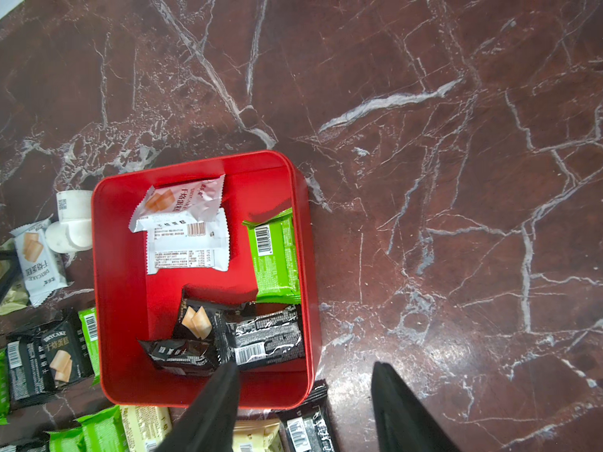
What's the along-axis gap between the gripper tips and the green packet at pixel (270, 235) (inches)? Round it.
6
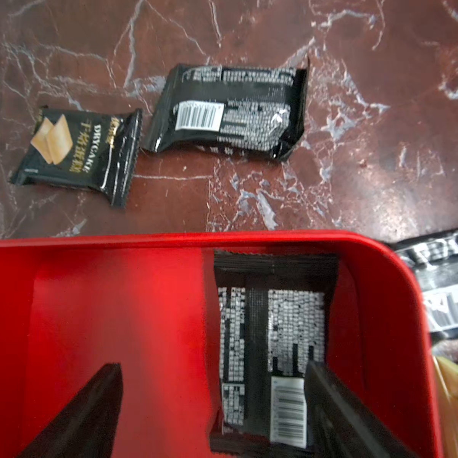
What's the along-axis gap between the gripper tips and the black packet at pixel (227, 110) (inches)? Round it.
3
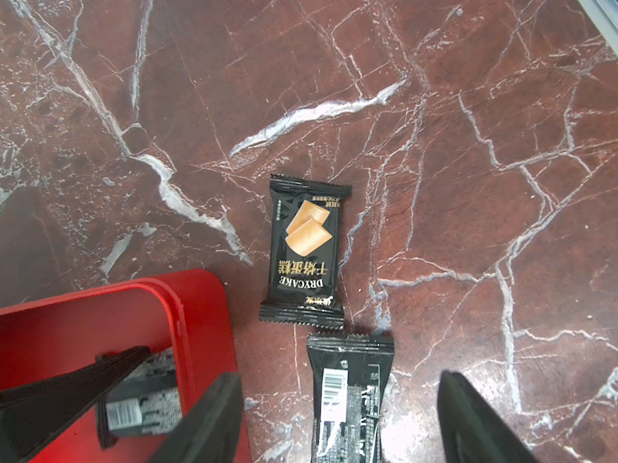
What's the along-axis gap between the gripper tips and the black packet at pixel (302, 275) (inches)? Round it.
4
